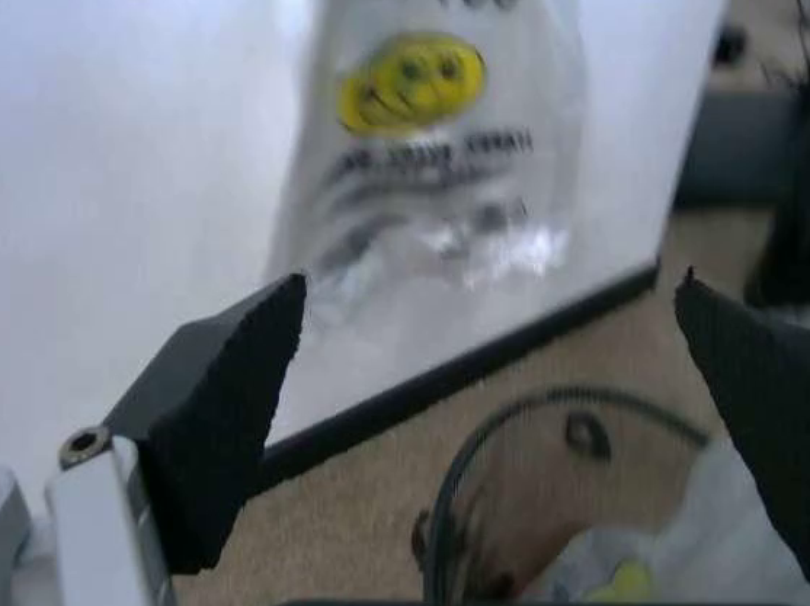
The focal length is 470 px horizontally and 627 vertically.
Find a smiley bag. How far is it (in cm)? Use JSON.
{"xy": [441, 77], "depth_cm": 43.8}
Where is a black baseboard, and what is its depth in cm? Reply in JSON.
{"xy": [298, 454], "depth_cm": 57.6}
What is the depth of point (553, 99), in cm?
46.9
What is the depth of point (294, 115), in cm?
41.0
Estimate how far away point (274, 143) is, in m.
0.411
